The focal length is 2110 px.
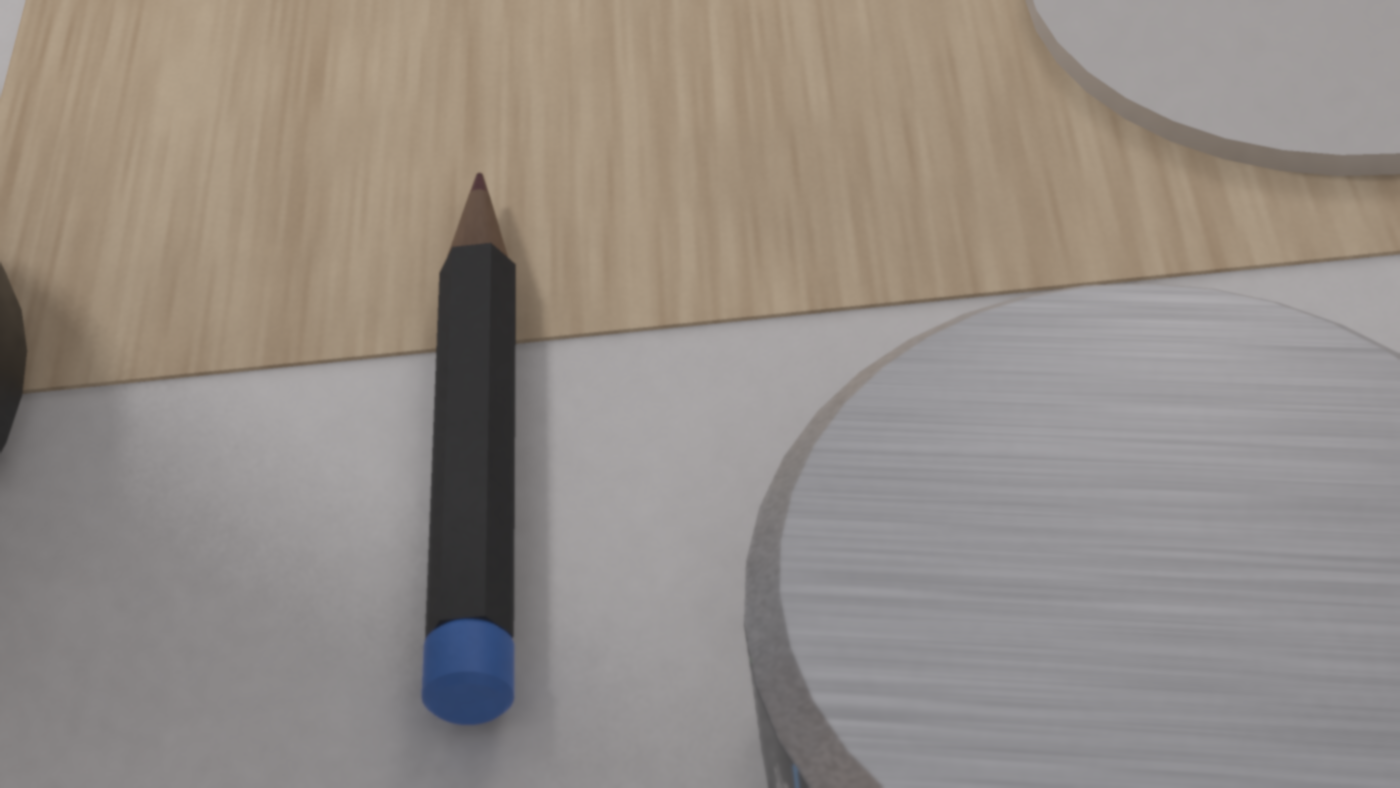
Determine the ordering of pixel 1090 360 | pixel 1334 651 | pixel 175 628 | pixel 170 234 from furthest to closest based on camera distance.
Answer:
pixel 170 234 → pixel 175 628 → pixel 1090 360 → pixel 1334 651

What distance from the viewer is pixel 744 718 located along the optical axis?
0.248 metres

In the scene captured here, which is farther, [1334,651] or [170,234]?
[170,234]

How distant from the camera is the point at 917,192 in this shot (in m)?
0.302

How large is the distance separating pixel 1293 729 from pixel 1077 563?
0.027 metres

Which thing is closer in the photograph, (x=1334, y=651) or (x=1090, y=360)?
(x=1334, y=651)

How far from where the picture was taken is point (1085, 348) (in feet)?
0.768

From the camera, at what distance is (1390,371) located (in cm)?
22.8

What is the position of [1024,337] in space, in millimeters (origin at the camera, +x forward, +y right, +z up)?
(236, 36, 6)

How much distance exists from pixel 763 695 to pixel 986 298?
0.305 feet

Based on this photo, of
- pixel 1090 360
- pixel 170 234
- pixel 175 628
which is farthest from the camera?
pixel 170 234

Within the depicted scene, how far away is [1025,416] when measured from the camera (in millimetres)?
229

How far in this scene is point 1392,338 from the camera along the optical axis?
10.89 inches

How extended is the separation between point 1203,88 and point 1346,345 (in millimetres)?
83

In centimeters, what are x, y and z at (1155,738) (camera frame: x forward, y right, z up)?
(20.1, 4.3, -3.3)

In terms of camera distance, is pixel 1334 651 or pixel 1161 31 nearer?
pixel 1334 651

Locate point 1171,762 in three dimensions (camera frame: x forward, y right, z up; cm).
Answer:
(19.9, 4.5, -3.5)

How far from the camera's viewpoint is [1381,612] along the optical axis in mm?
208

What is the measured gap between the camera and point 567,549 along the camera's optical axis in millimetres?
267

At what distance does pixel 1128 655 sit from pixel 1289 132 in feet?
0.382

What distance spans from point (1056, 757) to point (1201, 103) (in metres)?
0.133

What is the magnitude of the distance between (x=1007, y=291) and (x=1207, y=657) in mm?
91

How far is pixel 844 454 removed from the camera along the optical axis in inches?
8.96
